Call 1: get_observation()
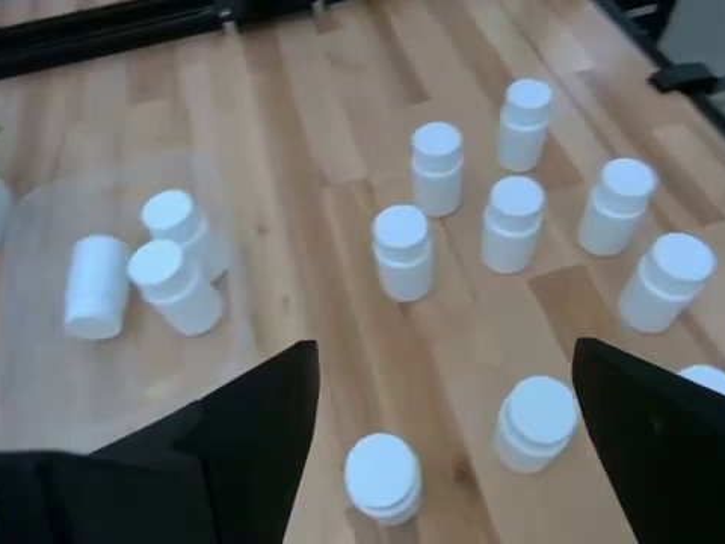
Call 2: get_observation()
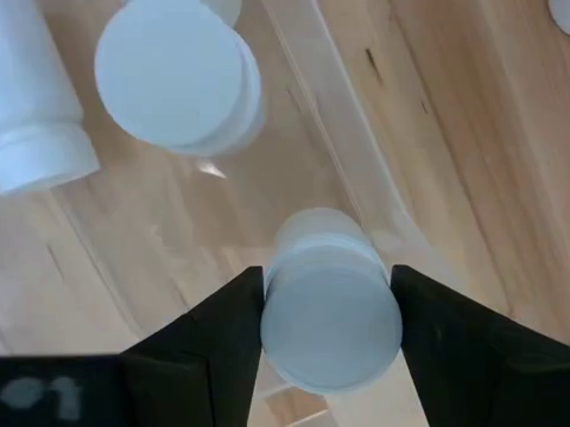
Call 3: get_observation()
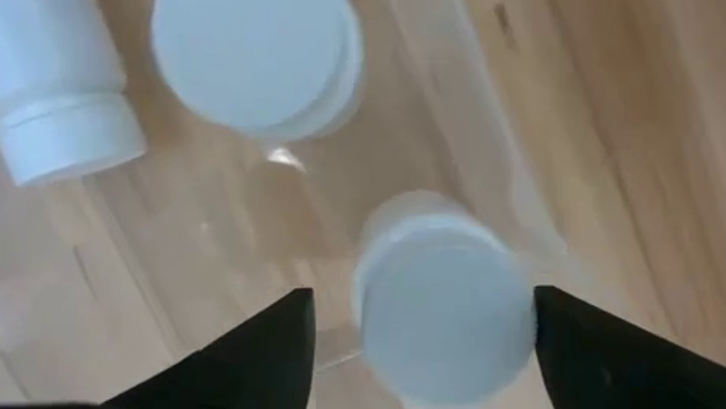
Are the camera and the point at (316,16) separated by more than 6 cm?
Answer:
Yes
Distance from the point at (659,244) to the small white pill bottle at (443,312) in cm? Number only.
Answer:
10.8
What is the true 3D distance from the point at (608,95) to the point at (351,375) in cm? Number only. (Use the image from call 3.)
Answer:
13.0
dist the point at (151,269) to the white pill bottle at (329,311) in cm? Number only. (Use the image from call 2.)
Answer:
11.3
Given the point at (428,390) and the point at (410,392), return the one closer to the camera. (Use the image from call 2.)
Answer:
point at (428,390)
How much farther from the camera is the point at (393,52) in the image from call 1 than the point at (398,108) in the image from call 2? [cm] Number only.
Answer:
37.9
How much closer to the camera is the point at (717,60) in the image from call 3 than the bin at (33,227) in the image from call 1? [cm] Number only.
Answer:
30.4
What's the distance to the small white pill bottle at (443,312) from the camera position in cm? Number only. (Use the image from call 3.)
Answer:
10.2
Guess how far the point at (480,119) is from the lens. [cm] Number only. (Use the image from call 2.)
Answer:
16.2
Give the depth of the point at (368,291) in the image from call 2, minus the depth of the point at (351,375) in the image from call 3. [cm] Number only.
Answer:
-9.1
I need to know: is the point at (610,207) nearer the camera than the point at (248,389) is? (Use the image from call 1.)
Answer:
No
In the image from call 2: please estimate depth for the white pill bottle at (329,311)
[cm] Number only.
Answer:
9.1
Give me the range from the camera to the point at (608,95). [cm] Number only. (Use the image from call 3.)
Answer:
16.3
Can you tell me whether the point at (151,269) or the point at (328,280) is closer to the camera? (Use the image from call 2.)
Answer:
point at (328,280)
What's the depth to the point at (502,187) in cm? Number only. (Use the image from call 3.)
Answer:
16.9
